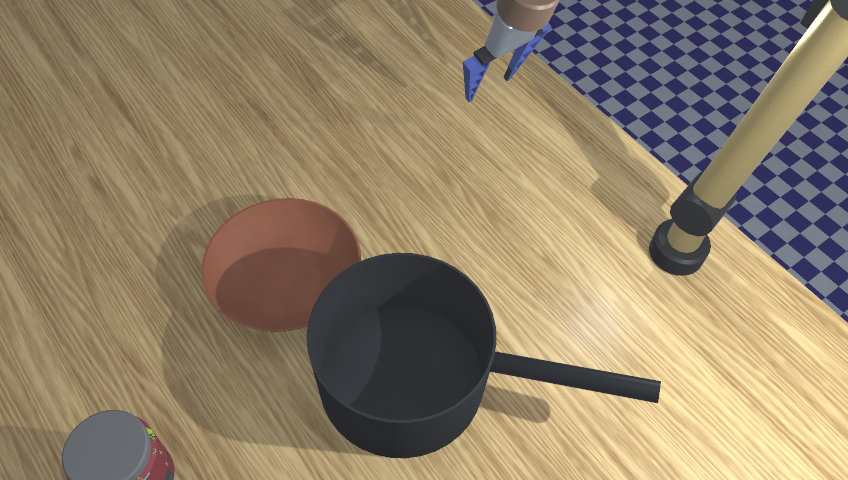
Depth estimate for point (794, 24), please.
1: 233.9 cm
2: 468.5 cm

1

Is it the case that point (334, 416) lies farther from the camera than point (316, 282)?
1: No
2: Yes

1

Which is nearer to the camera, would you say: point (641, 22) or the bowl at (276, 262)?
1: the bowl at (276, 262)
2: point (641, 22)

1

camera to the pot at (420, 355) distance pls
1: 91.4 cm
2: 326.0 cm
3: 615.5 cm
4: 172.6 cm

1

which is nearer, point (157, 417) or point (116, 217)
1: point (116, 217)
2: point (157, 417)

2

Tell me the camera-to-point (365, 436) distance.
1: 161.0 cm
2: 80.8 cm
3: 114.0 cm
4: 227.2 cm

2

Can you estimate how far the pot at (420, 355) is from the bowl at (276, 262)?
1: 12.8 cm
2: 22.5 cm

2

